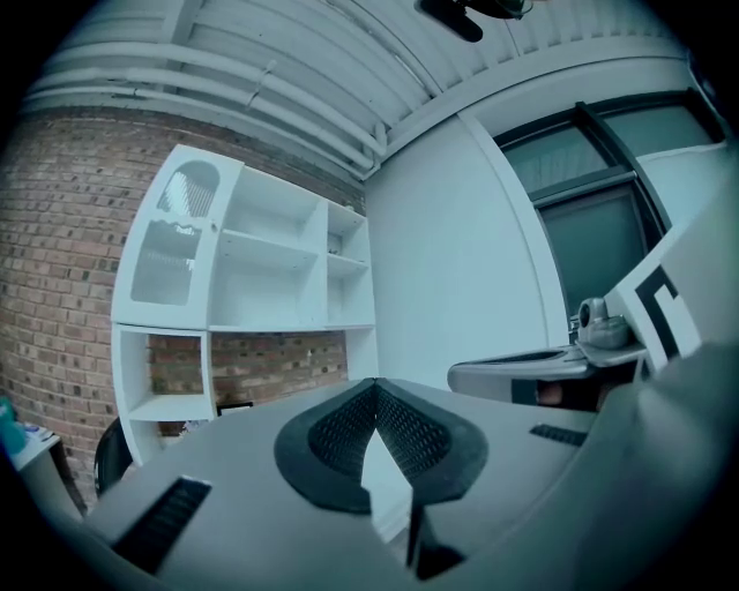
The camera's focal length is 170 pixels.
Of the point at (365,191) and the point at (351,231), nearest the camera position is the point at (351,231).
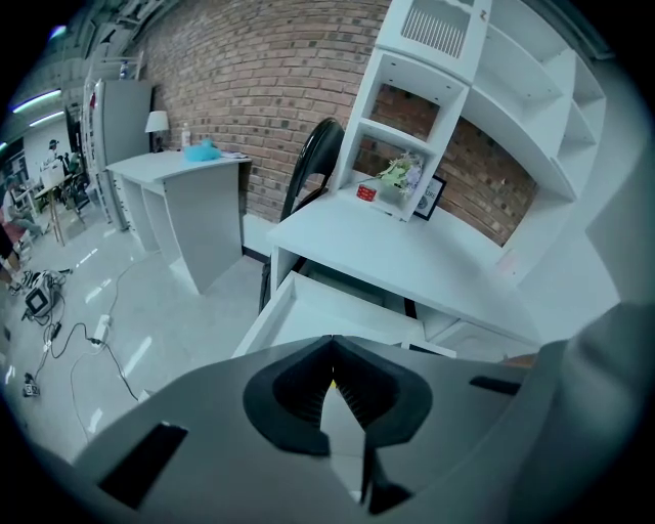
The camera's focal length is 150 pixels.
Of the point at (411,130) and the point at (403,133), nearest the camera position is the point at (403,133).
